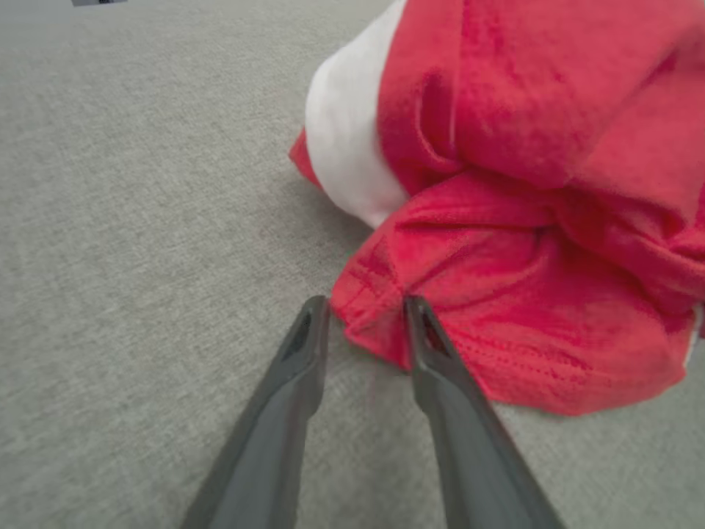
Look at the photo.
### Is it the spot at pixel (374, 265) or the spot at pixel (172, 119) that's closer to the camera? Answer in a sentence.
Comparing how far the spot at pixel (374, 265) and the spot at pixel (172, 119) are from the camera, the nearer is the spot at pixel (374, 265).

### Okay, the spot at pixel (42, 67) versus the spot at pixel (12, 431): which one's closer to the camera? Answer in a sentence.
Weighing the spot at pixel (42, 67) against the spot at pixel (12, 431) for camera distance, the nearer is the spot at pixel (12, 431).

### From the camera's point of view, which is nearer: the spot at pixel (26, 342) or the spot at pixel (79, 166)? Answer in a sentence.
In this photo, of the spot at pixel (26, 342) and the spot at pixel (79, 166), the one closer to the camera is the spot at pixel (26, 342).

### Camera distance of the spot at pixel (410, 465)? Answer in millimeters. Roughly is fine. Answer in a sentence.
The camera sees the spot at pixel (410, 465) at a depth of 96 mm.

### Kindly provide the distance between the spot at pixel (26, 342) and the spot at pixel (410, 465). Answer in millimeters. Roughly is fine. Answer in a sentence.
A string stretched from the spot at pixel (26, 342) to the spot at pixel (410, 465) would measure 105 mm.

